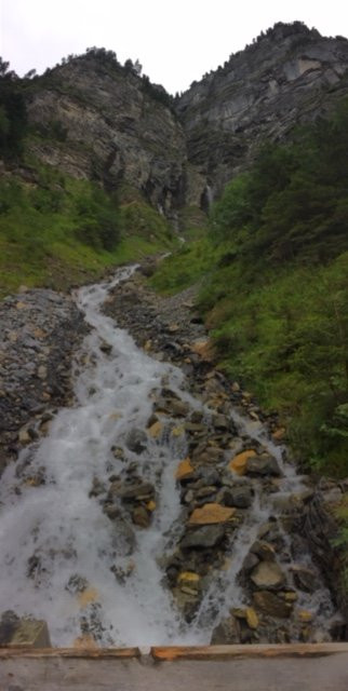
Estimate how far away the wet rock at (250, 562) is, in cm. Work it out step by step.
Edges: (256, 554), (243, 573)
Physical size ≈ 34.5 cm
Size in pixels = √((256 − 243)² + (573 − 554)²) = 23 px
Focal length ≈ 410 px
Depth = focal length × physical size / size in pixels = 410 × 34.5 / 23 = 615.0 cm
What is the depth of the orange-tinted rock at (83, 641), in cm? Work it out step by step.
Edges: (72, 645), (97, 643)
Physical size ≈ 36.6 cm
Size in pixels = √((97 − 72)² + (645 − 643)²) = 25 px
Depth = focal length × physical size / size in pixels = 410 × 36.6 / 25 = 600.2 cm
